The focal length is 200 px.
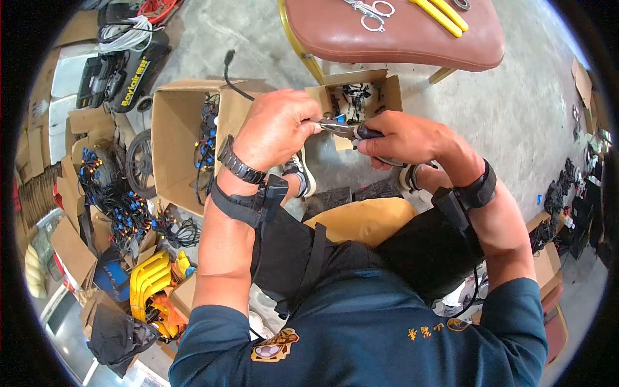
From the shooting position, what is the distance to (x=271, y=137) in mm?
203

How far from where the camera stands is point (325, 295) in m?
0.323

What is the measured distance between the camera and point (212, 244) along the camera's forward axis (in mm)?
252

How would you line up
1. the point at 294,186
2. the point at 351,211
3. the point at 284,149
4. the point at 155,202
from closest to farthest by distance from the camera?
the point at 284,149
the point at 351,211
the point at 294,186
the point at 155,202

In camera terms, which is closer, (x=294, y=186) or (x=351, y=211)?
(x=351, y=211)

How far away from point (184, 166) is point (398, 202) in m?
0.789

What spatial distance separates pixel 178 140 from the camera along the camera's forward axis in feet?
2.068

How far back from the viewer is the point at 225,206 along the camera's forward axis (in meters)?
0.233

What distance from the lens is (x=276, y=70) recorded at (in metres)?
0.624

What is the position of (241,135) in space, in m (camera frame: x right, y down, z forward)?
(-0.084, -0.071, 0.210)

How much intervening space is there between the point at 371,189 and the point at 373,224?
10.09 inches

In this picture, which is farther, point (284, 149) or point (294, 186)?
point (294, 186)

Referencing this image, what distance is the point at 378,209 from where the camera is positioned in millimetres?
470

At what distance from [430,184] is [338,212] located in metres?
0.296

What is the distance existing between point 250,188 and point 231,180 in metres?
0.026

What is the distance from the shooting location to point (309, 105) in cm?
20.9

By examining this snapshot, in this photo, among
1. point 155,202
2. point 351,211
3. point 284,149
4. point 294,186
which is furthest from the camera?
point 155,202

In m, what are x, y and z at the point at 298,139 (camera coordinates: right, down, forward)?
(-0.019, -0.067, 0.225)

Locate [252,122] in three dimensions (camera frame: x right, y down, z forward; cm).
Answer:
(-7.1, -8.5, 20.6)

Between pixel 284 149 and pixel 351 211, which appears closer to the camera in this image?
pixel 284 149

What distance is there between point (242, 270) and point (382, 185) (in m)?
0.560

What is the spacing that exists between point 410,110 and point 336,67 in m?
0.312

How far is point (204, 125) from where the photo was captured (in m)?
0.735
